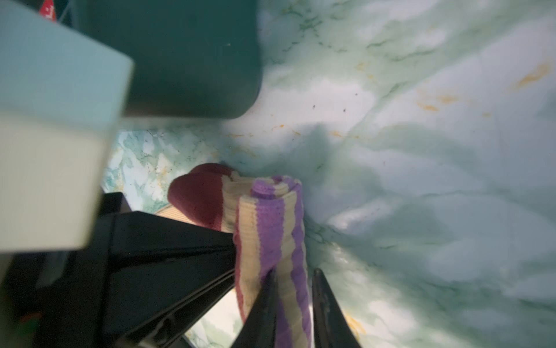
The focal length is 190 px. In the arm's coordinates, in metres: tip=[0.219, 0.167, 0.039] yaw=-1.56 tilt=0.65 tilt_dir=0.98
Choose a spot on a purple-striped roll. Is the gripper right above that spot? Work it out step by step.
Purple-striped roll: pixel (271, 217)
Where the gripper would land: (294, 276)
Offset right in the picture: about -0.003 m
Offset up in the picture: about 0.032 m
Picture right, in the arm's axes = (cos(yaw), sin(yaw)) = (cos(-1.56), sin(-1.56)) = (0.011, -1.000)
Picture up, in the arm's axes = (-sin(yaw), cos(yaw)) = (1.000, 0.011)
Move = offset right * picture right + offset up * picture up = -0.003 * (0.011, -1.000) + 0.032 * (1.000, 0.011) = (0.032, 0.003) m
Target = tip + move = (0.219, 0.167) + (0.032, 0.003) = (0.251, 0.170) m
Distance to move = sqrt(0.032^2 + 0.003^2) = 0.032 m
Lined up (within 0.02 m)? 0.032 >= 0.02, so no
